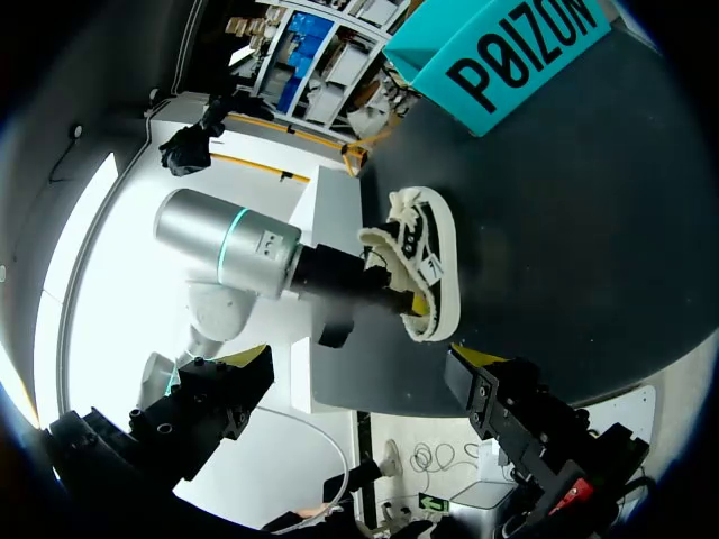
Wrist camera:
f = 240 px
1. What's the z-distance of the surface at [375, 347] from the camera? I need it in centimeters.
The surface at [375, 347] sits about 47.3 centimeters away.
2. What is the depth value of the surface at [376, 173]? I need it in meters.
Roughly 0.626 meters from the viewpoint.
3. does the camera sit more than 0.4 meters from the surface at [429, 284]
no
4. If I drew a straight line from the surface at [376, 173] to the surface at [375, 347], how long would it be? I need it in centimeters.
Roughly 45.4 centimeters.
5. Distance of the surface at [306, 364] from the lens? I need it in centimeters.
126.1 centimeters, roughly.
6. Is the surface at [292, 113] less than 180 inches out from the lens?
yes
